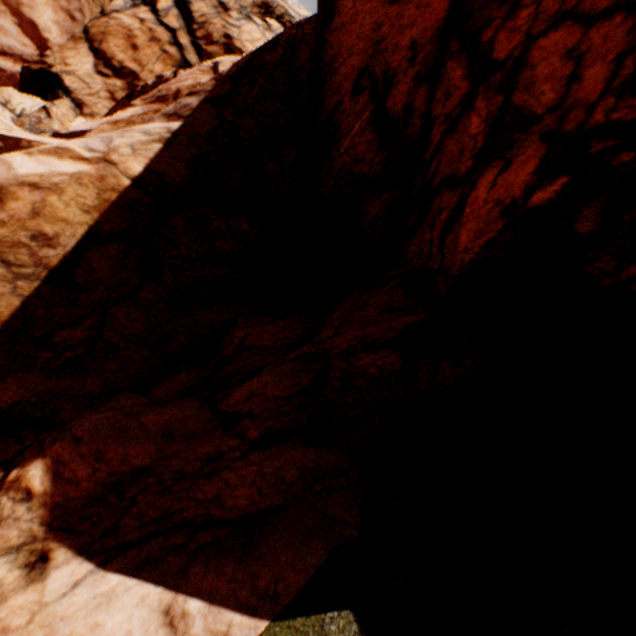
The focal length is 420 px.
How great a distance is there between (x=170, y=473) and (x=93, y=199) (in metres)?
5.78

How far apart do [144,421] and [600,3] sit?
8068 millimetres

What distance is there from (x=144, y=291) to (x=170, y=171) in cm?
280

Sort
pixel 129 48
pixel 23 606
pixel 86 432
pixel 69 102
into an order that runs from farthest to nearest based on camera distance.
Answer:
pixel 129 48 → pixel 69 102 → pixel 86 432 → pixel 23 606

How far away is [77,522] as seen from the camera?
4.50 meters

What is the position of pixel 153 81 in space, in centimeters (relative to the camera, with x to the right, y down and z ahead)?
(-629, -890, 1596)

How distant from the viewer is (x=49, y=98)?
28417 millimetres

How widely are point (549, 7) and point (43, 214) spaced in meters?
8.69

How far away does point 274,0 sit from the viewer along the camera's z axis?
37.2 m

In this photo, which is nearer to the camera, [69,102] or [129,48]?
[69,102]

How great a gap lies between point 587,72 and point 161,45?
3318cm

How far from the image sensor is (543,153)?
19.5 ft

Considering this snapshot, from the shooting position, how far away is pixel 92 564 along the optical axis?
13.6ft

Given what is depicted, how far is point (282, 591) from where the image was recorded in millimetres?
3995

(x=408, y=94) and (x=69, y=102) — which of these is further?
(x=69, y=102)

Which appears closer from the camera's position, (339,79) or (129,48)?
(339,79)

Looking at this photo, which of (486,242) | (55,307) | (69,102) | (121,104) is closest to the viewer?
(486,242)

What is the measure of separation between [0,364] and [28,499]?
10.3 feet

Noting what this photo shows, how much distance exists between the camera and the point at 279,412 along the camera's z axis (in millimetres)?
5276

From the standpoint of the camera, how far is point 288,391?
5.54 metres

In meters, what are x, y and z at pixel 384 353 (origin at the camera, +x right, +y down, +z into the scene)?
(0.89, 0.52, 6.01)

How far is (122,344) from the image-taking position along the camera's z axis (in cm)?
740

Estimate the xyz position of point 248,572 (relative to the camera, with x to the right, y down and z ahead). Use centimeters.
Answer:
(-71, 257, 412)
